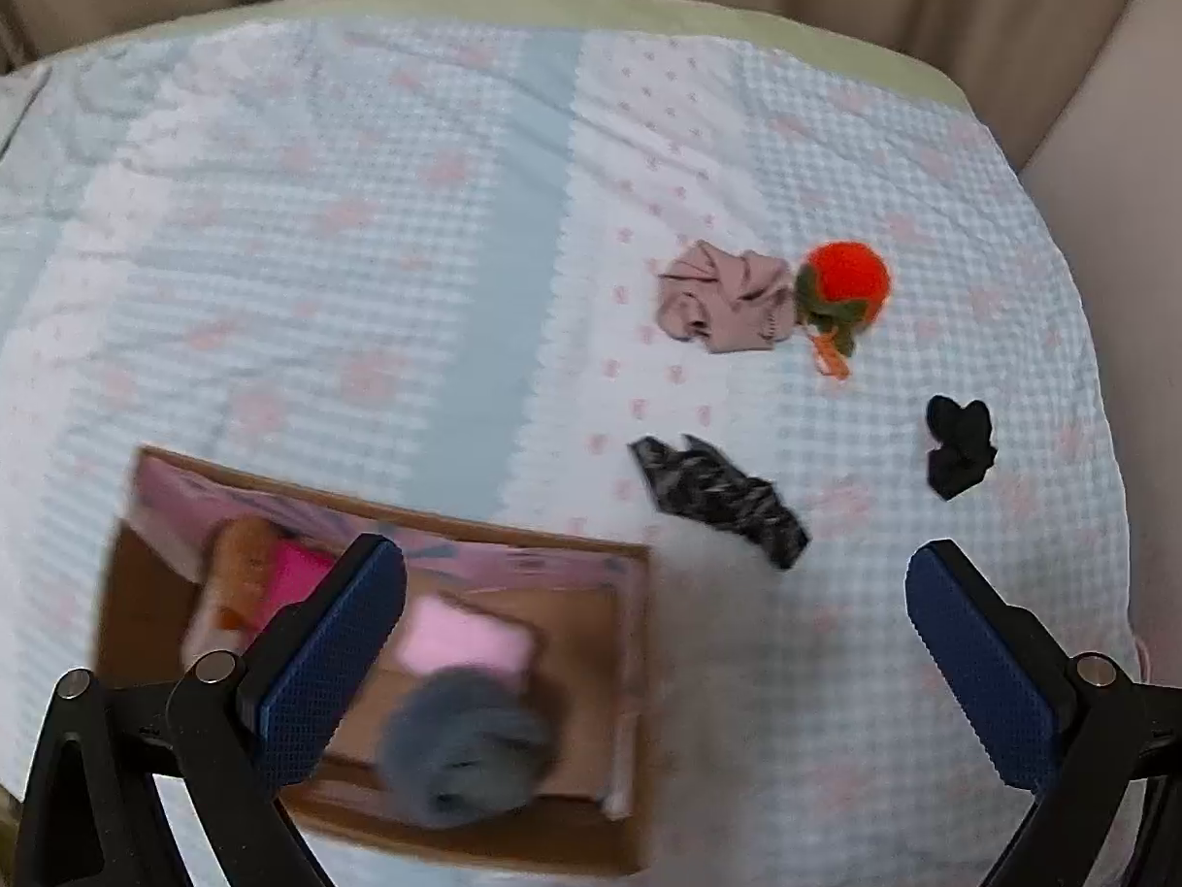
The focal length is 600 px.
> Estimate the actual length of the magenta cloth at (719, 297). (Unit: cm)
11.5
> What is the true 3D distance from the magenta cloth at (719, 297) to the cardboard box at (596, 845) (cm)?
39.2
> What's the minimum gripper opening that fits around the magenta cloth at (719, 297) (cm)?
7.9
